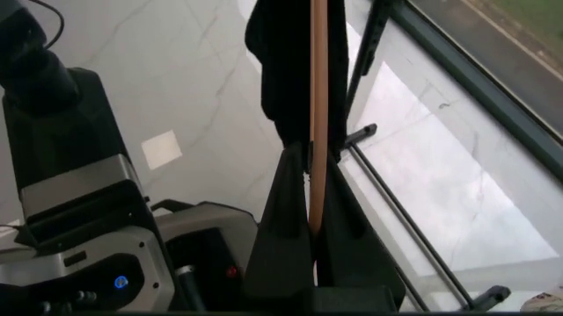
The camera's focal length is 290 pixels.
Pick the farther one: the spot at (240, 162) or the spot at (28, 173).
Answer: The spot at (240, 162).
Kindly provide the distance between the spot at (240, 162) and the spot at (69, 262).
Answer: 0.88 m.
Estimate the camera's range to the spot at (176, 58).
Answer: 1.49 m.
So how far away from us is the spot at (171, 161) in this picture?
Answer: 1.22 m.
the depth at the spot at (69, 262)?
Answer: 0.37 m.
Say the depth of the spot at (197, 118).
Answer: 1.33 m.
